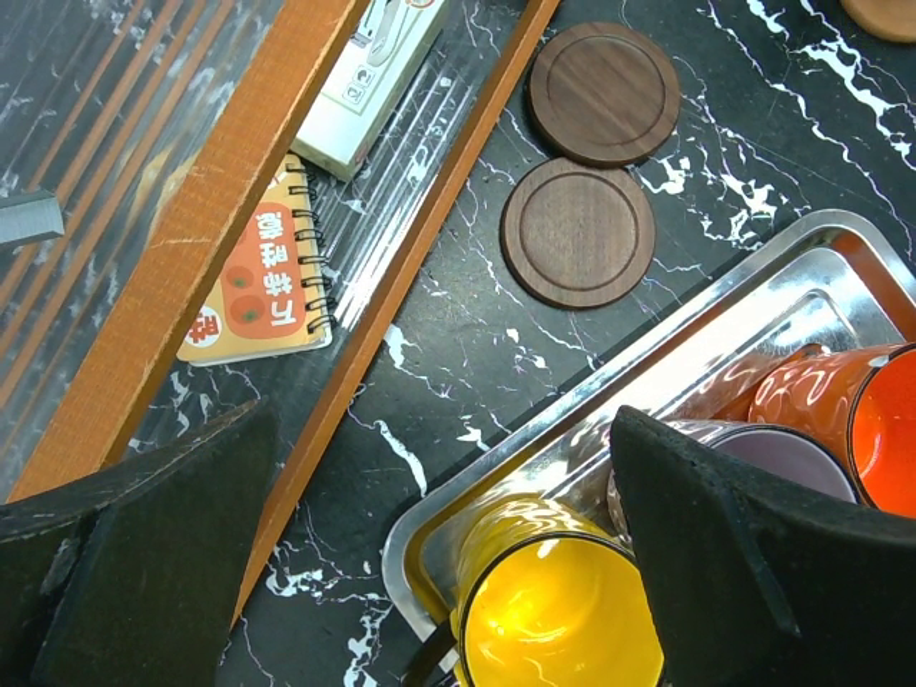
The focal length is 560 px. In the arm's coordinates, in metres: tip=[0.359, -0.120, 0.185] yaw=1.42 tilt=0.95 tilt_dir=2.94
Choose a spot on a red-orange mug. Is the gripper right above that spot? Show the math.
Red-orange mug: pixel (850, 400)
Going straight down, the gripper lands at: (426, 405)
Gap right in the picture ≈ 0.182 m
Gap up in the picture ≈ 0.004 m
Picture right, in the arm's axes = (cos(yaw), sin(yaw)) = (cos(1.42), sin(1.42)) = (0.150, 0.989)
Picture up, in the arm's axes = (-sin(yaw), cos(yaw)) = (-0.989, 0.150)
Move = gap right * picture right + gap up * picture up = 0.182 * (0.150, 0.989) + 0.004 * (-0.989, 0.150) = (0.023, 0.181) m
Target = tip + move = (0.359, -0.120) + (0.023, 0.181) = (0.382, 0.061) m
Distance to move = sqrt(0.023^2 + 0.181^2) = 0.182 m
Lined up (within 0.02 m)? 0.182 >= 0.02, so no
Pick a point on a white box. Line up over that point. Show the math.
White box: pixel (379, 60)
Going straight down, the gripper lands at: (426, 405)
Gap right in the picture ≈ -0.026 m
Gap up in the picture ≈ 0.176 m
Picture right, in the arm's axes = (cos(yaw), sin(yaw)) = (cos(1.42), sin(1.42)) = (0.150, 0.989)
Picture up, in the arm's axes = (-sin(yaw), cos(yaw)) = (-0.989, 0.150)
Move = gap right * picture right + gap up * picture up = -0.026 * (0.150, 0.989) + 0.176 * (-0.989, 0.150) = (-0.178, 0.001) m
Target = tip + move = (0.359, -0.120) + (-0.178, 0.001) = (0.181, -0.119) m
Distance to move = sqrt((-0.178)^2 + 0.001^2) = 0.178 m
Already lined up (within 0.02 m)? 0.178 >= 0.02, so no
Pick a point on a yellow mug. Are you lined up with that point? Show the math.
Yellow mug: pixel (551, 611)
Going straight down, the gripper lands at: (426, 405)
Gap right in the picture ≈ 0.070 m
Gap up in the picture ≈ -0.113 m
Picture right, in the arm's axes = (cos(yaw), sin(yaw)) = (cos(1.42), sin(1.42)) = (0.150, 0.989)
Picture up, in the arm's axes = (-sin(yaw), cos(yaw)) = (-0.989, 0.150)
Move = gap right * picture right + gap up * picture up = 0.070 * (0.150, 0.989) + (-0.113) * (-0.989, 0.150) = (0.122, 0.052) m
Target = tip + move = (0.359, -0.120) + (0.122, 0.052) = (0.481, -0.068) m
Distance to move = sqrt(0.122^2 + 0.052^2) = 0.133 m
Lined up (within 0.02 m)? 0.133 >= 0.02, so no
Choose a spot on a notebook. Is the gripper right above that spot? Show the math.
Notebook: pixel (268, 307)
Going straight down, the gripper lands at: (426, 405)
Gap right in the picture ≈ -0.085 m
Gap up in the picture ≈ 0.053 m
Picture right, in the arm's axes = (cos(yaw), sin(yaw)) = (cos(1.42), sin(1.42)) = (0.150, 0.989)
Picture up, in the arm's axes = (-sin(yaw), cos(yaw)) = (-0.989, 0.150)
Move = gap right * picture right + gap up * picture up = -0.085 * (0.150, 0.989) + 0.053 * (-0.989, 0.150) = (-0.065, -0.076) m
Target = tip + move = (0.359, -0.120) + (-0.065, -0.076) = (0.294, -0.196) m
Distance to move = sqrt((-0.065)^2 + (-0.076)^2) = 0.100 m
Lined up (within 0.02 m)? 0.100 >= 0.02, so no
